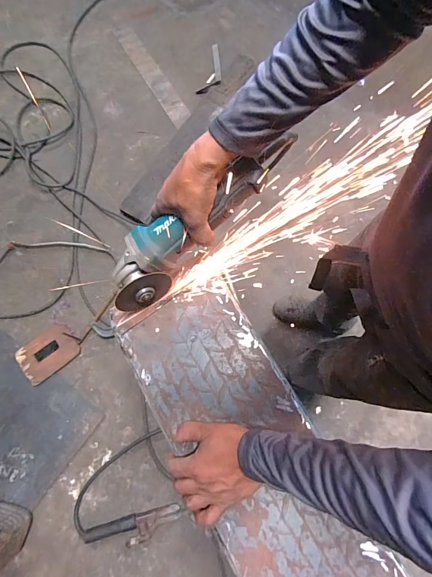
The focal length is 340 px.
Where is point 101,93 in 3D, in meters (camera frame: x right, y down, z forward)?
(-0.562, -0.953, 1.687)

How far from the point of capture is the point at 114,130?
162.3 centimetres

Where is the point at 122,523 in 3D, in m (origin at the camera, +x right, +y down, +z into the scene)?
(-0.308, 0.777, 1.141)

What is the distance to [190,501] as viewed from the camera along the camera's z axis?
47.2 cm

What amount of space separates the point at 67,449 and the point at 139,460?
0.883 feet

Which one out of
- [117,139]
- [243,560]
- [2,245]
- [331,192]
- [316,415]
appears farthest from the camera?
[117,139]

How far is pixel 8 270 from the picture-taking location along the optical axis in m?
1.424

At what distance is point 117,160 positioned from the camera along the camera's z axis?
158.1 cm

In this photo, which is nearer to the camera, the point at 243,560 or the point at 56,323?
the point at 243,560

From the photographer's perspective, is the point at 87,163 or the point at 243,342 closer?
the point at 243,342

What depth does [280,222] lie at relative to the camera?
1.908ft

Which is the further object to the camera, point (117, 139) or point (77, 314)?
point (117, 139)

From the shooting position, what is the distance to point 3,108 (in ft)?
5.500

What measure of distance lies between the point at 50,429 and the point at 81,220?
2.755 feet

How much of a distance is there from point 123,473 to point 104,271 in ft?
2.516

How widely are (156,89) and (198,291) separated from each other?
153.3cm

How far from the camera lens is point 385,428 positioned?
1.258 m

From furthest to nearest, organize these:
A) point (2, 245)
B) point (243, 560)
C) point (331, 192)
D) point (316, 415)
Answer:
point (2, 245) → point (316, 415) → point (331, 192) → point (243, 560)

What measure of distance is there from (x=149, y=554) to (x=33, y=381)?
71.8 cm

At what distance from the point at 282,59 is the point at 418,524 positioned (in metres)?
0.434

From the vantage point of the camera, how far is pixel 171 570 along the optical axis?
112.6cm

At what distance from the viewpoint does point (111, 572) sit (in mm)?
1122

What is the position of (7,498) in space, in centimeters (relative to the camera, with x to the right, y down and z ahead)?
(-70.7, 71.3, 117.2)
